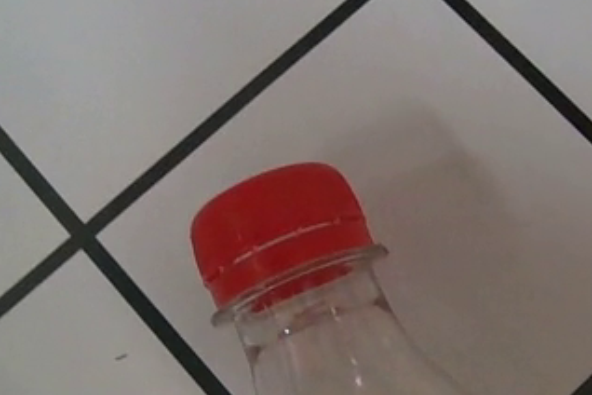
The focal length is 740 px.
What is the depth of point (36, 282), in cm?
16.2
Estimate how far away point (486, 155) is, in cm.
16.5
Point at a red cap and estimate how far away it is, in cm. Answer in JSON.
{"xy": [287, 217], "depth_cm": 12.2}
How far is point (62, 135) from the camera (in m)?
0.169
